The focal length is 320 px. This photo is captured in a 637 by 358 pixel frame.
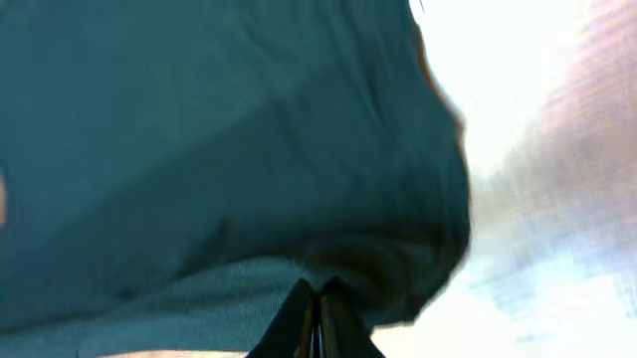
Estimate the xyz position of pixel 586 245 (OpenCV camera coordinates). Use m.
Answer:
(0.142, 0.036, 0.168)

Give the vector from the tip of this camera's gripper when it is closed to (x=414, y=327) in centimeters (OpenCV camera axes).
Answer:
(6.8, 6.9, 12.6)

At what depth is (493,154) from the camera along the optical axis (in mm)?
181

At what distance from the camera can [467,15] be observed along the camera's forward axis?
0.174m

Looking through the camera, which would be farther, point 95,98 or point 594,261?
point 95,98

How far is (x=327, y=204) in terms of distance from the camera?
22.1 cm

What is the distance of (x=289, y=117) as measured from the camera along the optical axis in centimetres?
21.9

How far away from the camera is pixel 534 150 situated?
0.561 ft

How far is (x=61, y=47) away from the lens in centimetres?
27.3

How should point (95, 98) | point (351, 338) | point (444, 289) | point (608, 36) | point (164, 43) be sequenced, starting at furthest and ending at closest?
point (95, 98), point (164, 43), point (444, 289), point (608, 36), point (351, 338)

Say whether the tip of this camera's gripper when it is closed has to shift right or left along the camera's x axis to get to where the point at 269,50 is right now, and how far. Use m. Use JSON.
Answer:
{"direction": "left", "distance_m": 0.030}

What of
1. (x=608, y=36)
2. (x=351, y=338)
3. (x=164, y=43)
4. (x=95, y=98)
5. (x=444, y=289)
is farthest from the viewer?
(x=95, y=98)

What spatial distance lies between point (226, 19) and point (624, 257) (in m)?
0.266

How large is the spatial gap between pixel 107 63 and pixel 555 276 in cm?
34.2

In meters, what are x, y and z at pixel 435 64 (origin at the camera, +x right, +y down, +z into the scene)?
(0.070, -0.066, 0.187)

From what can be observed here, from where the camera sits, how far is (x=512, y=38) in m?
0.167

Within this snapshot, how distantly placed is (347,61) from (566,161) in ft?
0.435

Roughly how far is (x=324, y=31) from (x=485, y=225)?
0.154m

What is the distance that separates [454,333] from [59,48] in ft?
1.255

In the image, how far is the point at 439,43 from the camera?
0.183 meters

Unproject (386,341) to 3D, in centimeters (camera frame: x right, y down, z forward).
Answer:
(5.1, 11.9, 23.2)

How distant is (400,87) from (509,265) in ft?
0.404

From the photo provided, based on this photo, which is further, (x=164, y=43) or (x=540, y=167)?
(x=164, y=43)

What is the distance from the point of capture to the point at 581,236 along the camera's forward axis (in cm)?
16.8

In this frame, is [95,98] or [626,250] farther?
[95,98]

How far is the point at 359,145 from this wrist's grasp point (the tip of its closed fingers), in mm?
130

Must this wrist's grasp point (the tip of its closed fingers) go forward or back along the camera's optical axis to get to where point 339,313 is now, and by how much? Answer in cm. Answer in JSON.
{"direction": "back", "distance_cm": 2.6}
